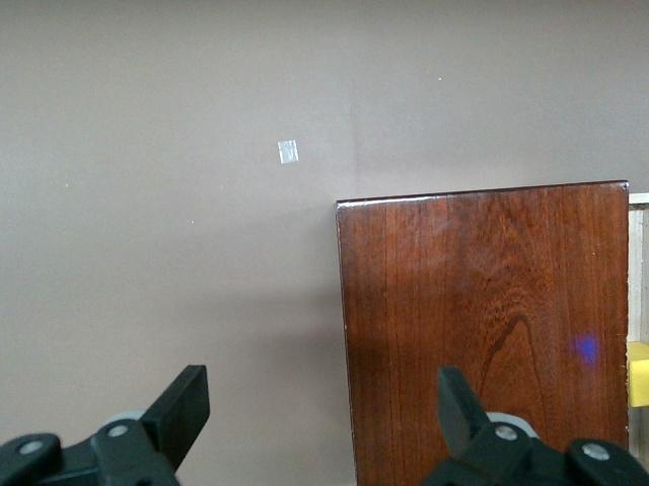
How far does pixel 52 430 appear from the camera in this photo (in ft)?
1.935

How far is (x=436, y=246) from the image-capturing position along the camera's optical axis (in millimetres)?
345

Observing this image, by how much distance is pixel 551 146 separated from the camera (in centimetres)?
54.2

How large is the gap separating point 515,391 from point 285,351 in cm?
32.0

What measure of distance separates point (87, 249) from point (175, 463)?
532mm

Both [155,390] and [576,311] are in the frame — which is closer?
[576,311]

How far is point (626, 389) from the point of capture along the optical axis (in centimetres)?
35.7

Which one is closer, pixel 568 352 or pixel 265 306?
pixel 568 352

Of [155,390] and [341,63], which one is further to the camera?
[155,390]

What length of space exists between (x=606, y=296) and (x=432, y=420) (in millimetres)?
193

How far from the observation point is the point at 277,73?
536 mm

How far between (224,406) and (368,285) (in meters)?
0.365

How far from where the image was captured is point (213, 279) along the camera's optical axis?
56.5 centimetres

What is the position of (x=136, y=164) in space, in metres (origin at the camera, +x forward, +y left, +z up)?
(0.550, 0.269, 0.117)

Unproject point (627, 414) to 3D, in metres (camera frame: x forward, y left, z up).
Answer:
(0.361, -0.277, -0.155)

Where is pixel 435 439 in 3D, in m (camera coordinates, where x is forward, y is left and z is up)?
(0.362, -0.100, -0.179)

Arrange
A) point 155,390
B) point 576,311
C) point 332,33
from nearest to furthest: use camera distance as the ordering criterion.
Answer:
point 576,311, point 332,33, point 155,390

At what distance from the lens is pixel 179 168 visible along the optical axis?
21.66 inches

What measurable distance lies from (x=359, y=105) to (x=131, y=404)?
1.804ft

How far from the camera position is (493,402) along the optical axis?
0.358 meters

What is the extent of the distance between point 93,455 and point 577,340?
38.3 cm

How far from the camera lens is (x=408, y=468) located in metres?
0.365

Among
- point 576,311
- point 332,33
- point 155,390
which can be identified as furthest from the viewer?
point 155,390
